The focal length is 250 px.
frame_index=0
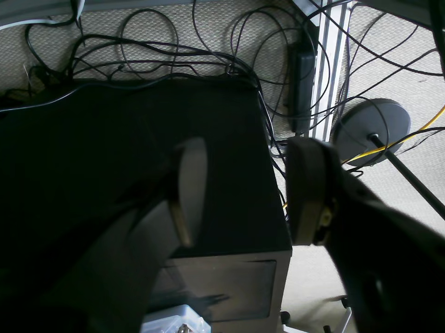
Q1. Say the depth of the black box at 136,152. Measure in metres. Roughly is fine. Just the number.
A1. 0.40

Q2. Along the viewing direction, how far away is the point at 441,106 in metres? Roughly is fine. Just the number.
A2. 0.66

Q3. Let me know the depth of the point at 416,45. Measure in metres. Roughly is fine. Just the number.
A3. 0.57

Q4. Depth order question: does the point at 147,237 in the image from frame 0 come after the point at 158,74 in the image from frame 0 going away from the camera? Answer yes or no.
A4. no

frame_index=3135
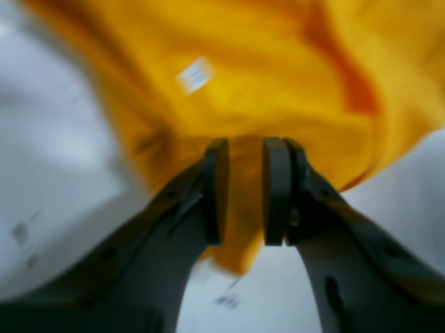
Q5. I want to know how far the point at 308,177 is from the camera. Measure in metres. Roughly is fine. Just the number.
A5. 0.09

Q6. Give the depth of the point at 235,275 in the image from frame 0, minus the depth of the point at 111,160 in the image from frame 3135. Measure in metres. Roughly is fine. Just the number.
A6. 0.12

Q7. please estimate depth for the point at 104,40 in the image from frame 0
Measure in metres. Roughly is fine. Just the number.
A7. 0.60

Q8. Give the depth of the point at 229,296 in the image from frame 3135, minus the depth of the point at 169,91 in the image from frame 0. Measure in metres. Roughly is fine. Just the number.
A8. -0.42

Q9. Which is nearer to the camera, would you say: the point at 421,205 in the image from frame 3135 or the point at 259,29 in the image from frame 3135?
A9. point at 259,29 in the image from frame 3135

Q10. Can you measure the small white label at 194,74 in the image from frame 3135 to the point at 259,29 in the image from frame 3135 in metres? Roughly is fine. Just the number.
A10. 0.04

